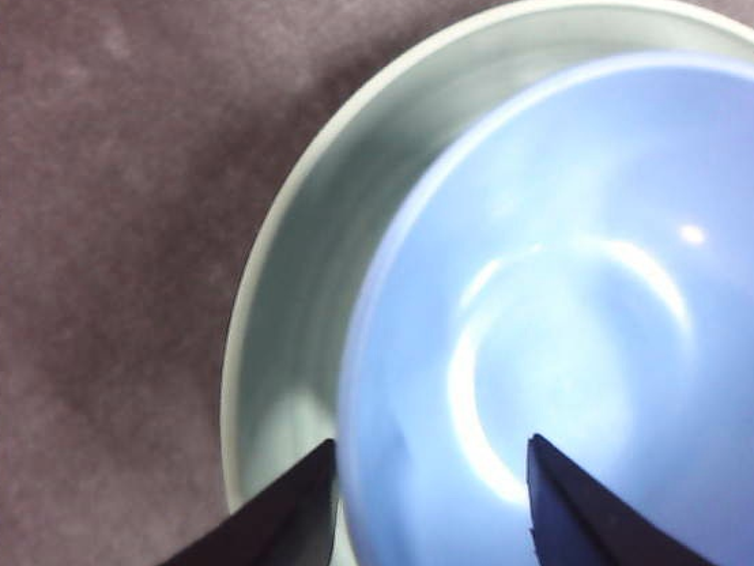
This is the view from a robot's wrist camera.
Input: What distance along the pointing axis separates the jaws from the bowl at (602, 320)? Roughly is fine.
Output: 0.05m
Input: How much should the claw move across and up or down to aim at the plate at (297, 306)? Roughly is fine.
Output: 0.03m to the left, then 0.02m up
Input: Could you tell me how far to the left or right the bowl at (602, 320) is from the fingers? Roughly is fine.
Output: 0.04m to the right
Input: on the wrist cam picture how far up or down is the bowl at (602, 320) from where the fingers aim
Roughly is fine.
Output: 0.01m up
Input: If the end effector travels 0.06m straight along where it's pointed, does it stop short of the plate at (297, 306)? Write 1 for yes and 0 for no.
Output: 0
